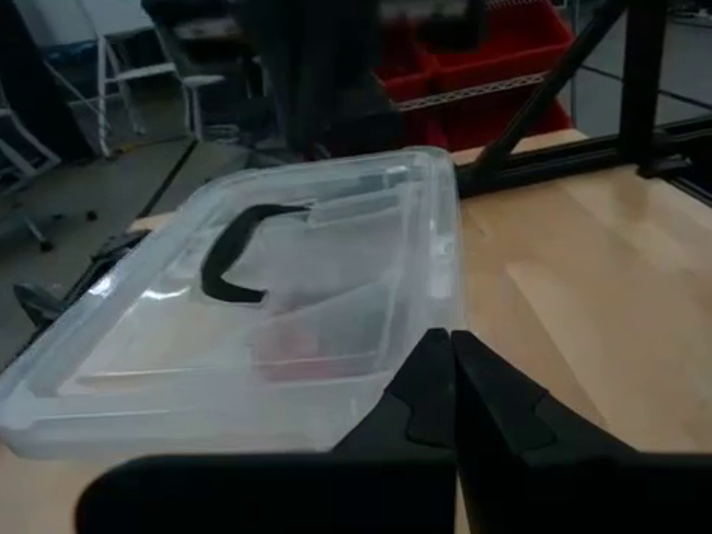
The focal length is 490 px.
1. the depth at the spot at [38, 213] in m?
3.49
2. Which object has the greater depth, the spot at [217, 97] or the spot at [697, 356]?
spot at [217, 97]
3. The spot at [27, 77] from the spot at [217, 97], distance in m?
1.38
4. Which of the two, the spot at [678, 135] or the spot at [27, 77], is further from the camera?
spot at [27, 77]
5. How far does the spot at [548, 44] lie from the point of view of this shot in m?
1.86
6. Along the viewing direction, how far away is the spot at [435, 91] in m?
1.84
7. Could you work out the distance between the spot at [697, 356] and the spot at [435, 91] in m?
1.68
